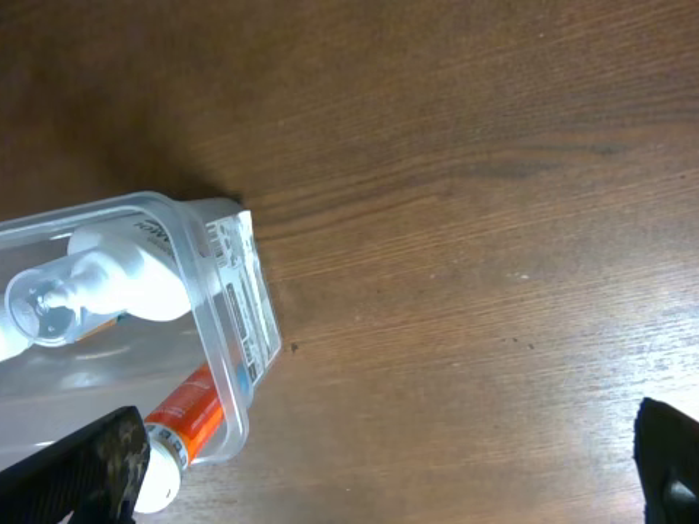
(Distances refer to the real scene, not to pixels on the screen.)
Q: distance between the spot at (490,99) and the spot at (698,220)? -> 13.8 cm
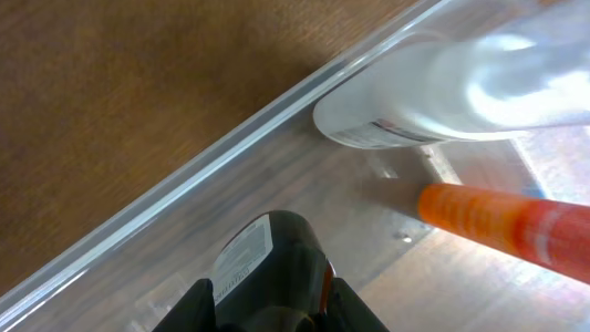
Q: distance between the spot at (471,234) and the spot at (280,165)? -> 10.7 cm
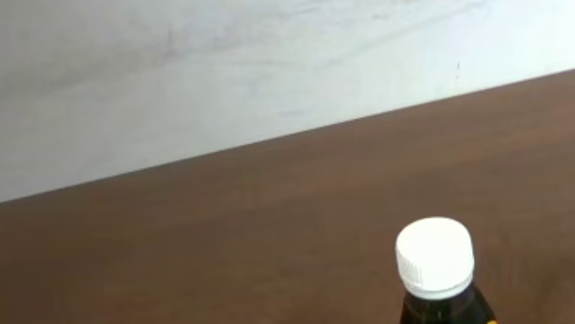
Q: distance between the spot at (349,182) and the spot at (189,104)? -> 22.6 cm
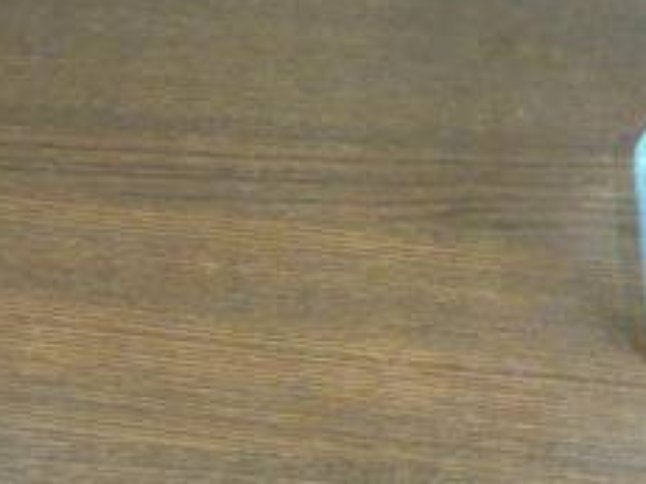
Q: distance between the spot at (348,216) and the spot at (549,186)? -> 8.5 cm
